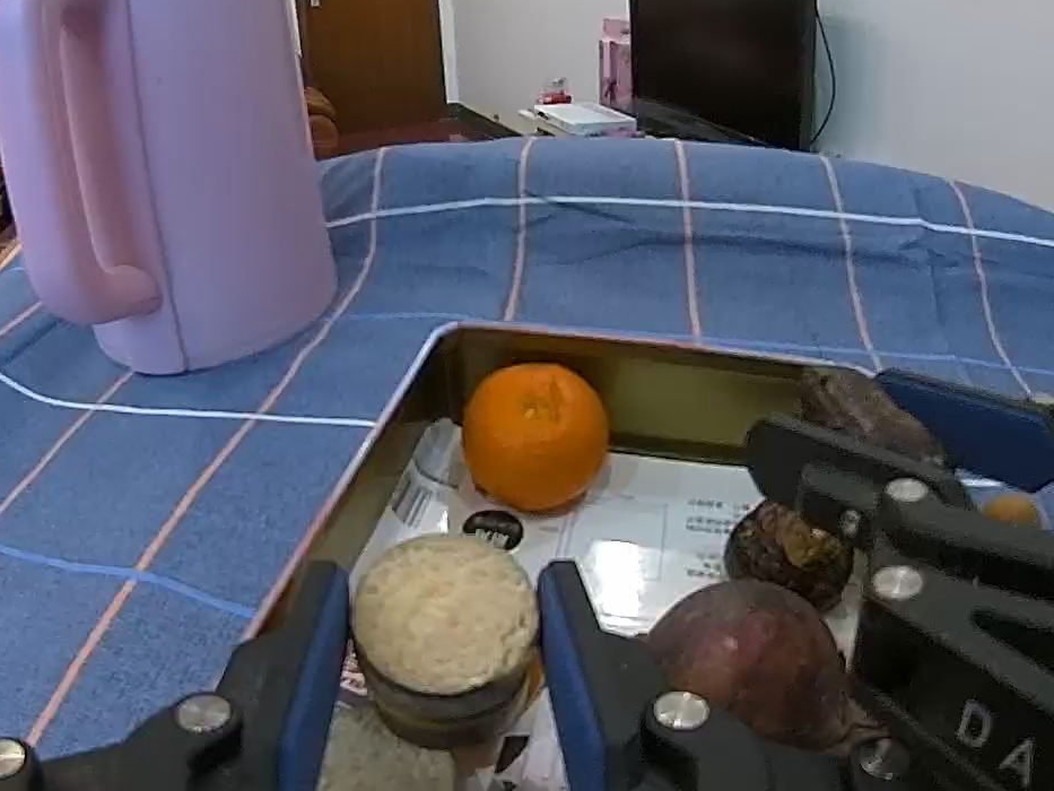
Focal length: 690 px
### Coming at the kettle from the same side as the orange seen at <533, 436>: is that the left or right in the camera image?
Right.

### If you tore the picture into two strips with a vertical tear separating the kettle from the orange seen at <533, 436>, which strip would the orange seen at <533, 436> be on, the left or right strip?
Right.

